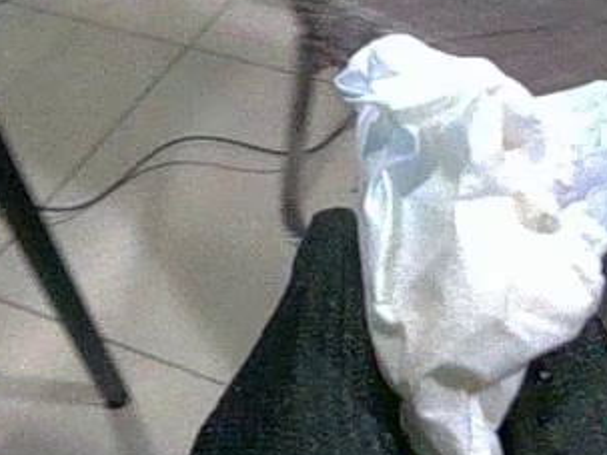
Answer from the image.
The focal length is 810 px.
Between the crumpled white tissue at (521,205) and the surface at (313,25), how far is it (cm)?
=> 68.7 cm
How far does the crumpled white tissue at (521,205) lie from the point of view of this shot (cm)?
=> 6.6 cm
Find the real distance, not the image one, between the surface at (545,265) and the surface at (453,177). (in cm)
=> 1.1 cm
How far do you reckon the surface at (377,291) is from the surface at (519,41) (cm)?
=> 62.1 cm
